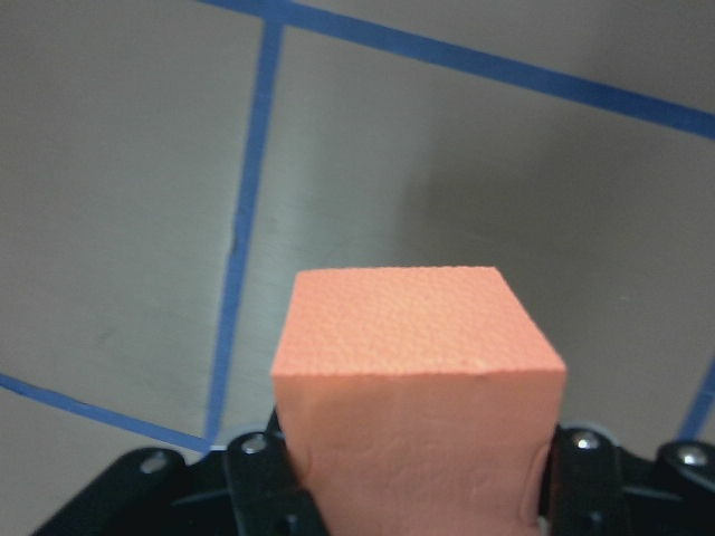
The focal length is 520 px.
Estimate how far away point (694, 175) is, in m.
0.232
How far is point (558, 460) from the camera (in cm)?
10.2
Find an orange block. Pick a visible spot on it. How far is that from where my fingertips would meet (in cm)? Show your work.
Where the fingertips would meet: at (404, 392), depth ≈ 15.9 cm
Orange block: at (418, 380), depth ≈ 10.7 cm
Ahead = object depth - fingertip depth = 10.7 - 15.9 = -5.2 cm
Right of the fingertips ≈ -0.1 cm
Down from the fingertips ≈ -1.5 cm
Straight-line distance = √(ahead² + right² + down²) = √((-5.2)² + (-0.1)² + (-1.5)²) = 5.4 cm
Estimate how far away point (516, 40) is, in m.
0.228
